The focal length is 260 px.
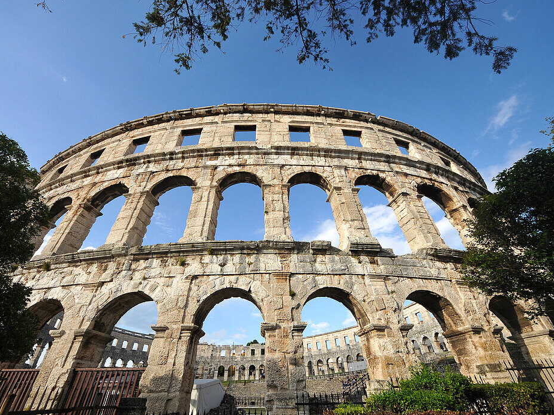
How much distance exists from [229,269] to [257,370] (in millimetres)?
29183

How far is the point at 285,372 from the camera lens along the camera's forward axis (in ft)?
21.0

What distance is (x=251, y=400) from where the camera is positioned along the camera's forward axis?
17.3m

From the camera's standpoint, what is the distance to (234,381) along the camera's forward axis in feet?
96.9

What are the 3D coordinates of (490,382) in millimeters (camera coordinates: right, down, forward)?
(5620, 4633, 7240)

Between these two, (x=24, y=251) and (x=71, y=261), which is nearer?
(x=24, y=251)

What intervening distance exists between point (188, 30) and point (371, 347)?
29.3 feet

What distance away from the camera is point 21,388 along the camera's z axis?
673 cm

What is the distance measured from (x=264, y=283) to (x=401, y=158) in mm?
9053

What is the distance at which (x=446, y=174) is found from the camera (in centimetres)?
1312

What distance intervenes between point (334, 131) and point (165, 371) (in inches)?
491

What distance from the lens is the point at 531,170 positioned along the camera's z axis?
737cm

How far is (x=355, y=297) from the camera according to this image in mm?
7719

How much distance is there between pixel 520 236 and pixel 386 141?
26.1ft

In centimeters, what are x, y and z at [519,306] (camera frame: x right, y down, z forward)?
(796, 327, 906)

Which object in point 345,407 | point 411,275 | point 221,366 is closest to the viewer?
point 345,407

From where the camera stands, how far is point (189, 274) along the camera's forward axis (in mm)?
7780

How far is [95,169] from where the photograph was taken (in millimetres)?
11972

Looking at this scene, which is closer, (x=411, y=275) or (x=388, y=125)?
(x=411, y=275)

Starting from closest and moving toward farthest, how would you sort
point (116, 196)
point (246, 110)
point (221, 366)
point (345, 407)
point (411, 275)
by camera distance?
1. point (345, 407)
2. point (411, 275)
3. point (116, 196)
4. point (246, 110)
5. point (221, 366)

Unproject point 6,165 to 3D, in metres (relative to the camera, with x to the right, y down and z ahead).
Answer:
(-6.08, -0.96, 5.42)

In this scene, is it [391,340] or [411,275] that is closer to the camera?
[391,340]

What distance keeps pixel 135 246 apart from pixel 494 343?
11187 mm
